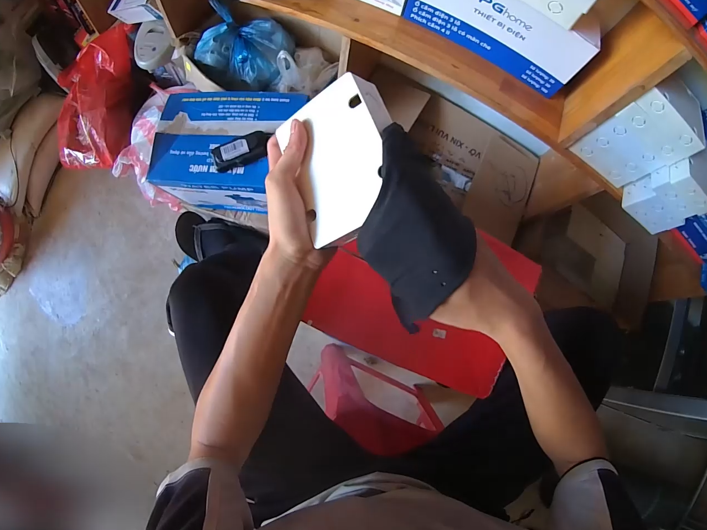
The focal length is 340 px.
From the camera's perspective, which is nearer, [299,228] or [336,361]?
[299,228]

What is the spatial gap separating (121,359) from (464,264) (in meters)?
1.203

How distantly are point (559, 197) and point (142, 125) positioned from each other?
1.100 m

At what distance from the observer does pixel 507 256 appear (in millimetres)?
484

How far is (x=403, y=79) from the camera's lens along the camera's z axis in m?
0.720

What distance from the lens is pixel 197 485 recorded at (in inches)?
9.24

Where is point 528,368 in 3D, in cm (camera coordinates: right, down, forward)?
(15.7, 9.7, 27.1)

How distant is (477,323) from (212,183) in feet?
1.776

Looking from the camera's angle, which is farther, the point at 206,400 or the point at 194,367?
the point at 194,367

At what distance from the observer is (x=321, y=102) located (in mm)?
292

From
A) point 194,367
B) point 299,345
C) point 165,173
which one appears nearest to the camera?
point 194,367

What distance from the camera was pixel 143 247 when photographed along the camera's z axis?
40.59 inches

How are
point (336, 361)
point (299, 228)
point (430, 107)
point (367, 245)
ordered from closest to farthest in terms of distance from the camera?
point (367, 245)
point (299, 228)
point (430, 107)
point (336, 361)

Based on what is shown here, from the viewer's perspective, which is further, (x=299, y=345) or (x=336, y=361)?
(x=299, y=345)

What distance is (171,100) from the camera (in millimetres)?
583

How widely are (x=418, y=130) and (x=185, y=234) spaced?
0.657 metres

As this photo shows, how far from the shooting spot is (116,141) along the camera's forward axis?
84.1 cm

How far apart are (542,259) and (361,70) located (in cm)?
59.3

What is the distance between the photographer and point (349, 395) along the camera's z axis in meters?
0.613

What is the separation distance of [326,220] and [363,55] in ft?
2.016

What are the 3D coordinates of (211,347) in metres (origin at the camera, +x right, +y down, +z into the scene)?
(-0.161, 0.095, 0.356)

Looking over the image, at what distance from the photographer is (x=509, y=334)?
0.257 metres

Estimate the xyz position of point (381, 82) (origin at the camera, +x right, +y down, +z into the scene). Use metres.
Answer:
(0.064, -0.434, 0.728)
